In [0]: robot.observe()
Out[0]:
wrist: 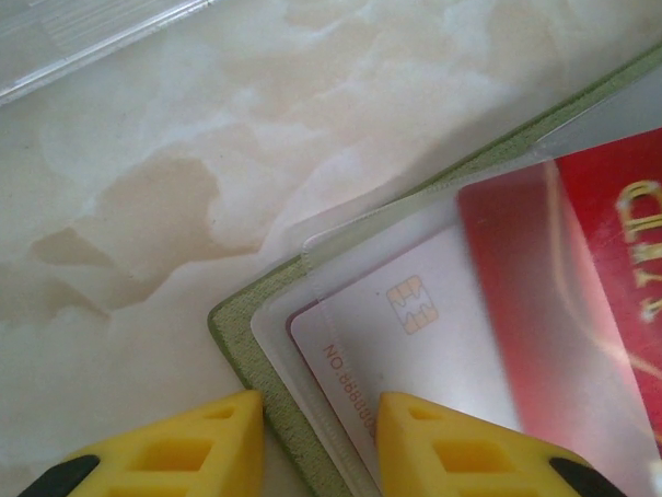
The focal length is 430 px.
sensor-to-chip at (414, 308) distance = 10.3 cm.
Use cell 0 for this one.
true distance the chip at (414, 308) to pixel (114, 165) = 7.4 cm.
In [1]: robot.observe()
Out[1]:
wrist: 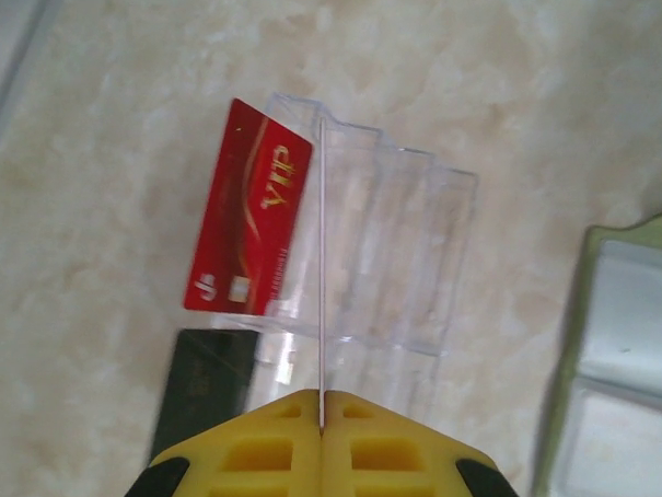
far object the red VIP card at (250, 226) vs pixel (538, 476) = Pixel (538, 476).
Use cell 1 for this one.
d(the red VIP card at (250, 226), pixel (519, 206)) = 16.2 cm.
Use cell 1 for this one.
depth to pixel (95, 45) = 32.7 cm.
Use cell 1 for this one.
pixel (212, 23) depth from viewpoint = 30.8 cm.
